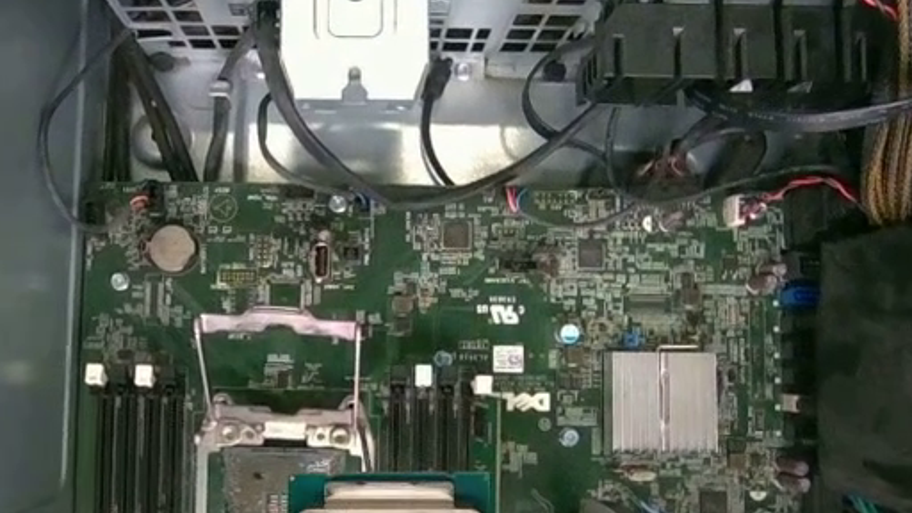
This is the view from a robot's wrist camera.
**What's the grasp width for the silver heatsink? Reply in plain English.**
That'd be about 4.6 centimeters.

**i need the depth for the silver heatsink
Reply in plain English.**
29.1 centimeters or so.

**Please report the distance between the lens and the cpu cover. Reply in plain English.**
It's 30.4 centimeters away.

